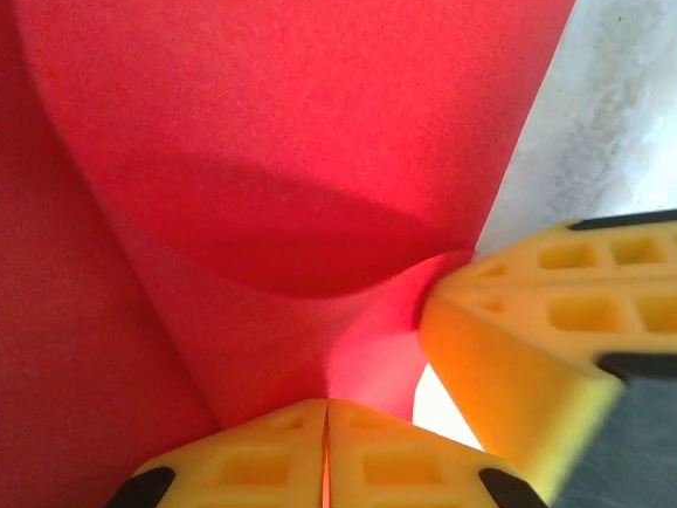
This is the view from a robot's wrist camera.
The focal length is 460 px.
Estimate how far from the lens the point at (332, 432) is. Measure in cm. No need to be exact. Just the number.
8
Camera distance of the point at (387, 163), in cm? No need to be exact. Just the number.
8
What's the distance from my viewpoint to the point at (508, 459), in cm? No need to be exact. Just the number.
8
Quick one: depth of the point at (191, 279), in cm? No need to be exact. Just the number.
6
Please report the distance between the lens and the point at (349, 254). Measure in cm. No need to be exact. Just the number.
8
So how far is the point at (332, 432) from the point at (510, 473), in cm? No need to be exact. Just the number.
3
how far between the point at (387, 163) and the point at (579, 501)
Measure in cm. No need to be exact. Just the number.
6
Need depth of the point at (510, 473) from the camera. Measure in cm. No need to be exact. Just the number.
6
